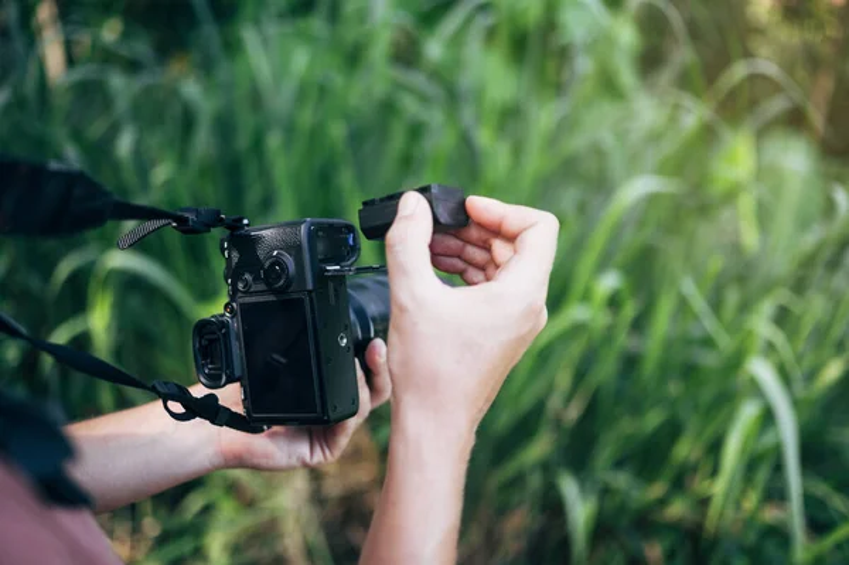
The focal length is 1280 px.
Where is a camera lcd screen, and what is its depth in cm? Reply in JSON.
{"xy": [279, 356], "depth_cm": 68.3}
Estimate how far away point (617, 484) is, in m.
0.986
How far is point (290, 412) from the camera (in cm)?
68.5
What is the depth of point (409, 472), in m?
0.576
